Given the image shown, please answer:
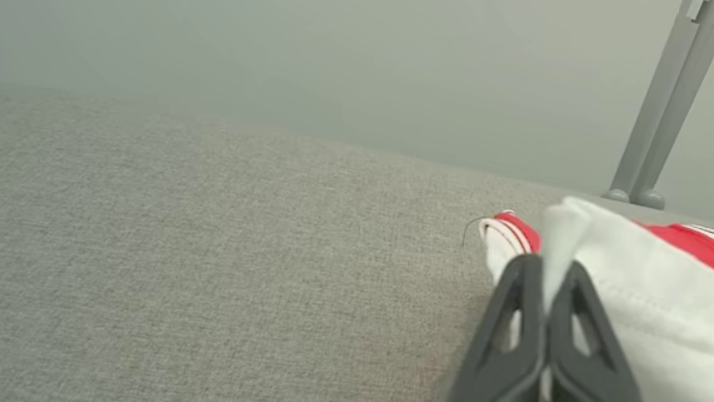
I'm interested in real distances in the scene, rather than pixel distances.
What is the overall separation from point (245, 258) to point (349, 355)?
0.07 meters

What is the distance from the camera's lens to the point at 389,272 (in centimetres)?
30.1

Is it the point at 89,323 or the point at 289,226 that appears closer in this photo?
the point at 89,323

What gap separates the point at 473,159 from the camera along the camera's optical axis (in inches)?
29.15

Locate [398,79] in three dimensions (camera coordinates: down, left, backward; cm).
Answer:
(-13.6, -4.7, -70.6)

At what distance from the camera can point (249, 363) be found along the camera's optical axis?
0.24m

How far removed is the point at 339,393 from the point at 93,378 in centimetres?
8.2

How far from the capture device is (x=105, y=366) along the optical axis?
237 millimetres

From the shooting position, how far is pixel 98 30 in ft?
2.41

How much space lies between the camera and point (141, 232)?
30.7 centimetres

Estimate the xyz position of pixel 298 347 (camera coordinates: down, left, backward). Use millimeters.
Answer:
(57, 22, -252)

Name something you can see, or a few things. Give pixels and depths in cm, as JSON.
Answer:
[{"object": "slanted metal strut", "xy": [707, 15], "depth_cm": 62.6}]

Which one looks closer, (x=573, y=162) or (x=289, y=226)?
(x=289, y=226)

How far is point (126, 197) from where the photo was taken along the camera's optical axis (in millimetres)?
332

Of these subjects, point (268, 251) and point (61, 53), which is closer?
point (268, 251)

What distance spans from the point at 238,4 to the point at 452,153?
0.27 m

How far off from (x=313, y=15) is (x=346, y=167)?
335mm

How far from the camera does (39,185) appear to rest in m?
0.33
